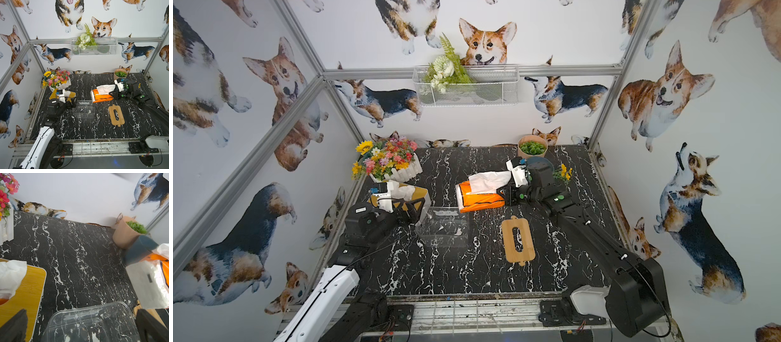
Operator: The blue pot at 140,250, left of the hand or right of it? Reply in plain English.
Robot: Looks like right.
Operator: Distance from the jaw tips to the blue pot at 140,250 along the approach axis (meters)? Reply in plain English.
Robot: I'd say 0.359 m.
